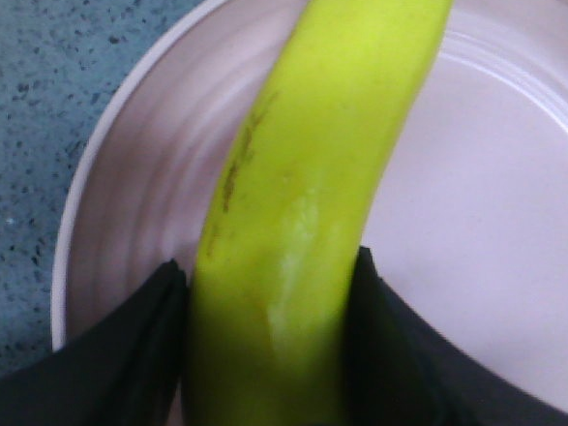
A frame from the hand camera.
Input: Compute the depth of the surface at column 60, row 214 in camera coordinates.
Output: 14.2cm
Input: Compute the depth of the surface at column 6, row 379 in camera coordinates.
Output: 7.1cm
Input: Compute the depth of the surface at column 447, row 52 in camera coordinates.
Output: 15.9cm
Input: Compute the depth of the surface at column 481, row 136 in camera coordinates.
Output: 15.9cm
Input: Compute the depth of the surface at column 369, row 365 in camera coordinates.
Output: 10.3cm
